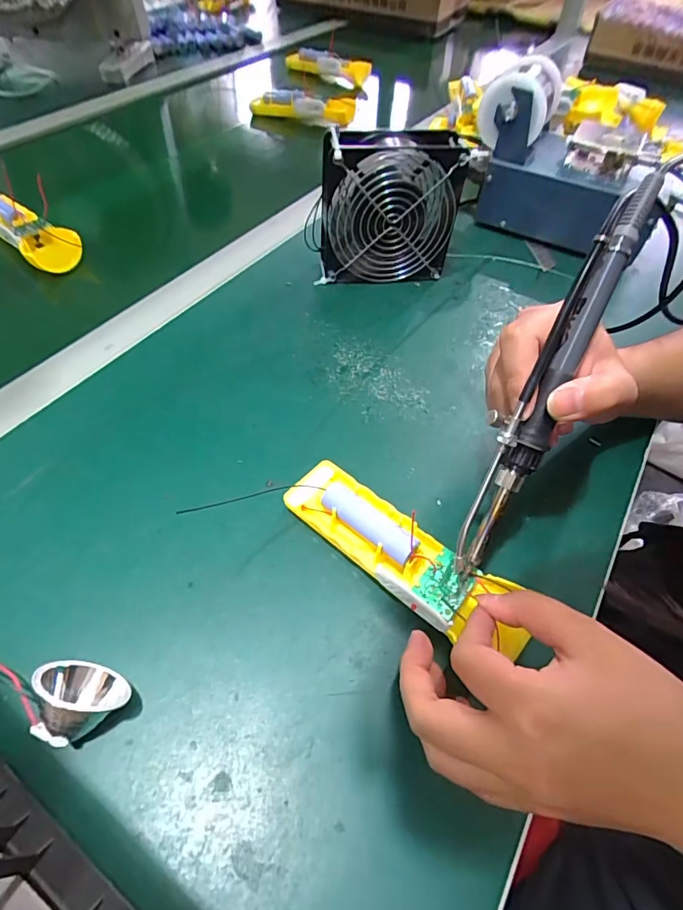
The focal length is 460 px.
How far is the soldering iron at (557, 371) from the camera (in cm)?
22.7
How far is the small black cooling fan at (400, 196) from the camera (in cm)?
43.3
